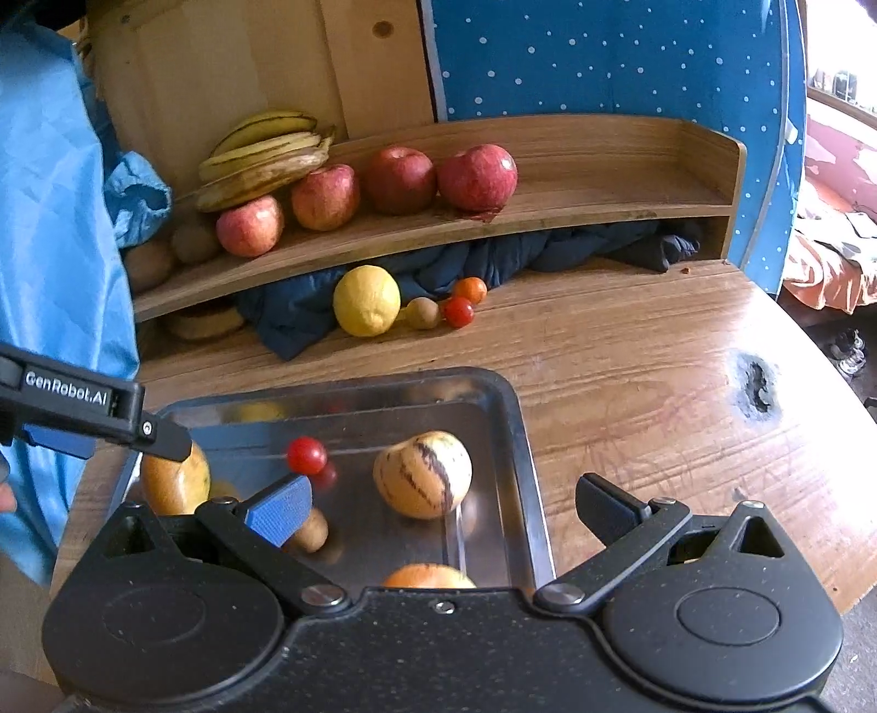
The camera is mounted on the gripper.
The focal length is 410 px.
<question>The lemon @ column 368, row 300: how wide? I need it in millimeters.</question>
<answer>Approximately 57 mm.</answer>
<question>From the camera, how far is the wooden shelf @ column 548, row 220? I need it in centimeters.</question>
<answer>Around 33.5 cm.</answer>
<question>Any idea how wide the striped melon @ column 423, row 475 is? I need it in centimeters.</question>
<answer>About 5.1 cm across.</answer>
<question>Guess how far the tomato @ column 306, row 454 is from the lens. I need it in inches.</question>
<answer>9.8 in or so.</answer>
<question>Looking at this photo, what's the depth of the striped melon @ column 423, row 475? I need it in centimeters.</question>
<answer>Roughly 19.8 cm.</answer>
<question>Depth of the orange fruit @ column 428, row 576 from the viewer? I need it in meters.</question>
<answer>0.167 m from the camera.</answer>
